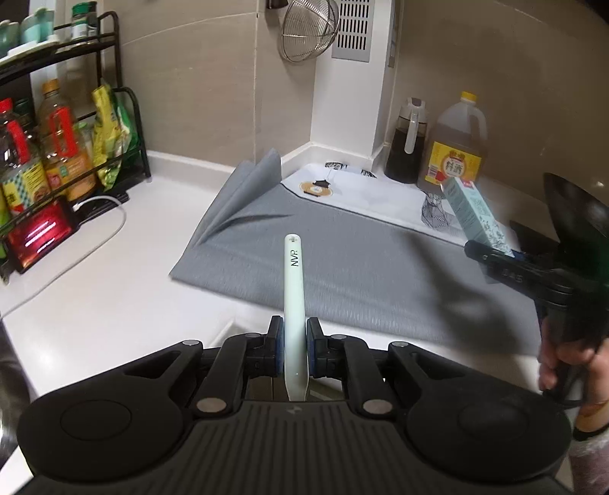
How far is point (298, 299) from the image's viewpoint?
0.518ft

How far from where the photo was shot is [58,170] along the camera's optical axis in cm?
37.4

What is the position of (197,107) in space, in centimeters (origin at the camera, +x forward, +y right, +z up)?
(44.0, -17.2, 26.6)

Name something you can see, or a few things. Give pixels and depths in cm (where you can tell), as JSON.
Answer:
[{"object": "grey mat", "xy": [342, 259], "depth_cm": 42.9}, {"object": "strainer", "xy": [308, 30], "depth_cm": 36.6}, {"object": "flat white tube", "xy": [294, 289], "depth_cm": 16.3}, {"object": "black wok", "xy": [574, 221]}, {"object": "white cable", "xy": [93, 249]}, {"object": "yellow-labelled jug", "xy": [456, 149], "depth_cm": 51.4}]

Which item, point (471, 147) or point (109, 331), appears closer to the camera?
point (109, 331)

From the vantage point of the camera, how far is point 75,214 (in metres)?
0.44

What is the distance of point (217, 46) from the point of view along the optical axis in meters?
0.35

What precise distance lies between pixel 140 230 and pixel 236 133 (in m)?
0.24

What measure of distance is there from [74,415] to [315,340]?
91 mm

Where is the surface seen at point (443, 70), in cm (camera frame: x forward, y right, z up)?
(52.0, 36.3, 45.4)

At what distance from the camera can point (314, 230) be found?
0.48 meters

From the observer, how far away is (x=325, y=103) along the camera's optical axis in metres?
0.56

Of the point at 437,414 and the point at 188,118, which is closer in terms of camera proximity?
the point at 437,414

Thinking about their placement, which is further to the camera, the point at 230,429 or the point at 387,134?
the point at 387,134

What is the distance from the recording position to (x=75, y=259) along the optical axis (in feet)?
1.32

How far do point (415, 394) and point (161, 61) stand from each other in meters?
0.61

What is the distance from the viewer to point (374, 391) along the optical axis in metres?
0.07

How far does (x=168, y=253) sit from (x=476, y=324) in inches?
18.83
